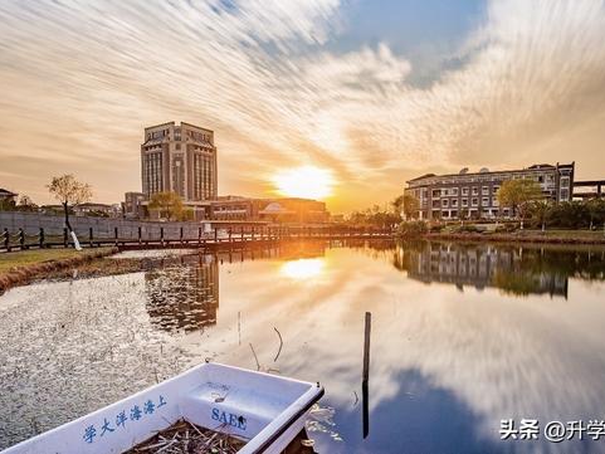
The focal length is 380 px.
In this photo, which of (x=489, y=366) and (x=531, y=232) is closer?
(x=489, y=366)

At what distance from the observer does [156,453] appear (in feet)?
19.1

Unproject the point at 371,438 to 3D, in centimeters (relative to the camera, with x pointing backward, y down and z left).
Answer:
(-777, 423, -137)

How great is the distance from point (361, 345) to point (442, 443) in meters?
5.73

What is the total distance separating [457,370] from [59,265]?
2810cm

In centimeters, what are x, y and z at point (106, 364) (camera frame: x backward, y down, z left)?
(-1031, 381, 545)

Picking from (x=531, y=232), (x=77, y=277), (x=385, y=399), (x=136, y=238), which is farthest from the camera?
(x=531, y=232)

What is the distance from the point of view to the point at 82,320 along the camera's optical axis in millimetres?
14569

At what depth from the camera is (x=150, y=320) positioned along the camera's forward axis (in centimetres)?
1490

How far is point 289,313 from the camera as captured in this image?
58.0 feet

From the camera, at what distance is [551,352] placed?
44.9 feet

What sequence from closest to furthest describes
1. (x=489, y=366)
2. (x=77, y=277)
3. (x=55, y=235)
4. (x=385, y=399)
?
(x=385, y=399) < (x=489, y=366) < (x=77, y=277) < (x=55, y=235)

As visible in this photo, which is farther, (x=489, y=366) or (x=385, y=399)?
(x=489, y=366)

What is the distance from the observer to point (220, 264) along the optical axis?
3493cm

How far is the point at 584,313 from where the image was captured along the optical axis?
19564mm

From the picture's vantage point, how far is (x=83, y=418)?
208 inches

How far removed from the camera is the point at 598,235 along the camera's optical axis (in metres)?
61.5

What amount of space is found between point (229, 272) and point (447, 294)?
15.9 meters

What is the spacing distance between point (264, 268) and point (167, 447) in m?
28.0

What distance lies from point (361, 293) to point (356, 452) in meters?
16.2

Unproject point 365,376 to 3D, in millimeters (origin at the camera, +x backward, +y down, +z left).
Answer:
(-10111, 3906, -1615)

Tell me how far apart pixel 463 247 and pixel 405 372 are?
5157cm

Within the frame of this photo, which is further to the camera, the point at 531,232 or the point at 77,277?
the point at 531,232
